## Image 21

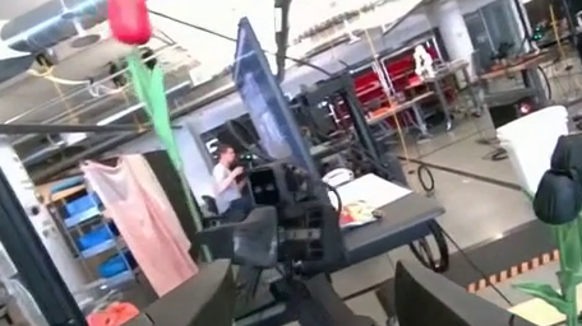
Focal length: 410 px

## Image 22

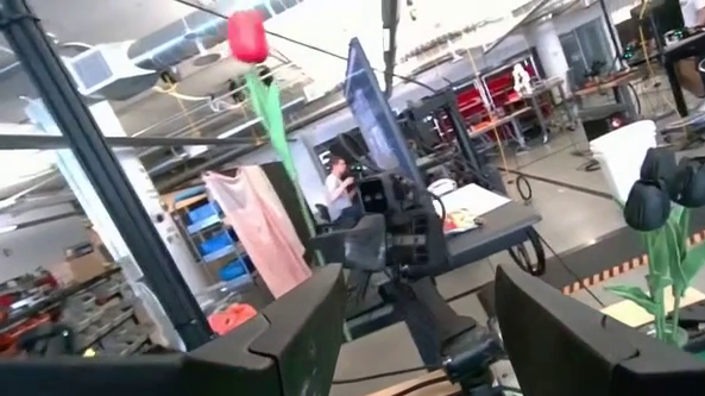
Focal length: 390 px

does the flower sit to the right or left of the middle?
right
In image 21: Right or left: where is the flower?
right
